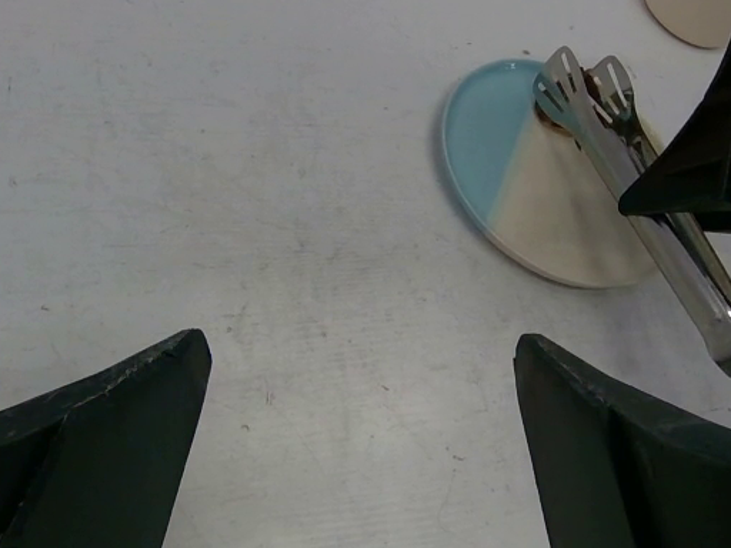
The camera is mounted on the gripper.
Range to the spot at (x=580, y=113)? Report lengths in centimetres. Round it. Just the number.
41
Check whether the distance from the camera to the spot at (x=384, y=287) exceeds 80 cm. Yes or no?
no
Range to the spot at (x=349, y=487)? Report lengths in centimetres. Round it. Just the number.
29
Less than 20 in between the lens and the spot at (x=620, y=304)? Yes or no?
yes
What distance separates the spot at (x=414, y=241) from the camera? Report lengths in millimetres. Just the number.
374
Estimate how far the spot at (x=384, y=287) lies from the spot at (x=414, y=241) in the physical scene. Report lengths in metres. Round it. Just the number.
0.04
